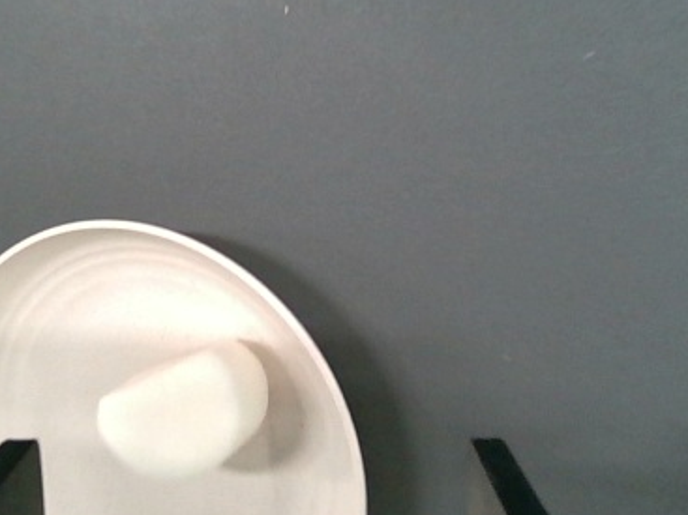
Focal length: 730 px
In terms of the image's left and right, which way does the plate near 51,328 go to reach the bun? right
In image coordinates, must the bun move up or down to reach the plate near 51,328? up
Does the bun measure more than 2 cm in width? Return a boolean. true
